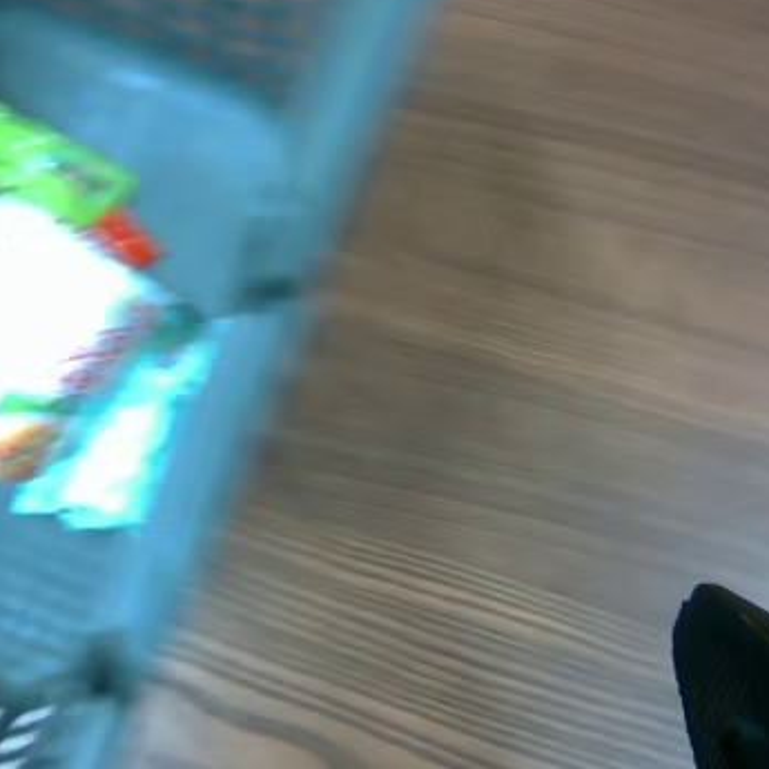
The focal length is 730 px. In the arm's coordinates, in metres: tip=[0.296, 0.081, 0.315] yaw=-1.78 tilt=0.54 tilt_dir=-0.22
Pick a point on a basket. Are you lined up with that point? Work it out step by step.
Basket: pixel (217, 70)
Going straight down, the gripper lands at: (312, 474)
Offset right in the picture: about -0.054 m
Offset up in the picture: about 0.221 m
Picture right, in the arm's axes = (cos(yaw), sin(yaw)) = (cos(-1.78), sin(-1.78)) = (-0.208, -0.978)
Picture up, in the arm's axes = (-sin(yaw), cos(yaw)) = (0.978, -0.208)
Move = offset right * picture right + offset up * picture up = -0.054 * (-0.208, -0.978) + 0.221 * (0.978, -0.208) = (0.227, 0.007) m
New position = tip + move = (0.296, 0.081) + (0.227, 0.007) = (0.523, 0.088) m
Distance to move = sqrt(0.227^2 + 0.007^2) = 0.227 m
Lined up (within 0.02 m)? 0.227 >= 0.02, so no
